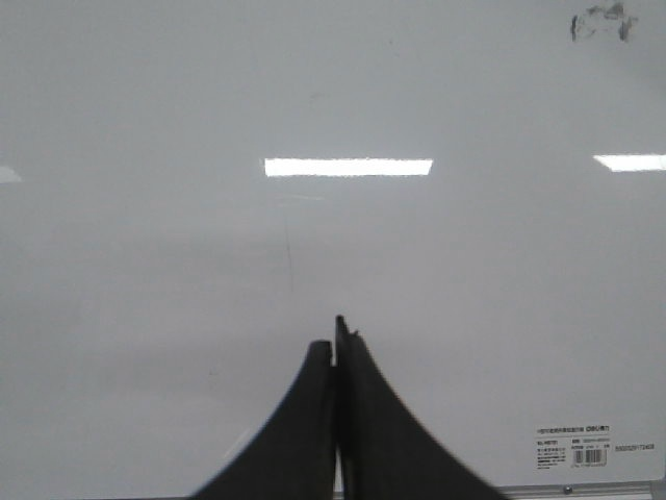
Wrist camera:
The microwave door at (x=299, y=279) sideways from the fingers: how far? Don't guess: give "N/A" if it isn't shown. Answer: N/A
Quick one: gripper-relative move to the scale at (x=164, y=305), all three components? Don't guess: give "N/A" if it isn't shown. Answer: N/A
